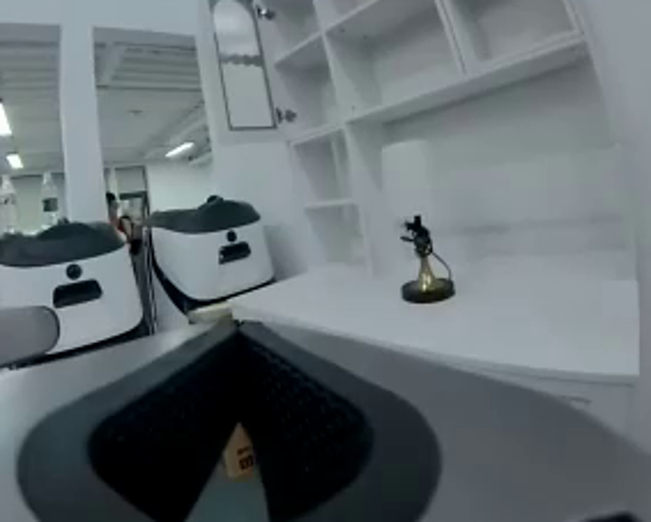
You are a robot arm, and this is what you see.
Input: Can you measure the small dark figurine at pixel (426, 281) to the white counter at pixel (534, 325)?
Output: It comes to 30.0 centimetres.
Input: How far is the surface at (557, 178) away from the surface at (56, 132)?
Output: Roughly 459.3 centimetres.
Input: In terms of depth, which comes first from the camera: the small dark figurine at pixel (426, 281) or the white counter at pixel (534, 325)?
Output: The white counter is nearer.
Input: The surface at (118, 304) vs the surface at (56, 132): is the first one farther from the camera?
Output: no
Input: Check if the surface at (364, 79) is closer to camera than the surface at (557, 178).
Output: no
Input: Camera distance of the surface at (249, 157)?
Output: 190.3 centimetres, roughly.
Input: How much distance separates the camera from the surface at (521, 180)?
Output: The surface at (521, 180) sits about 99.5 centimetres away.
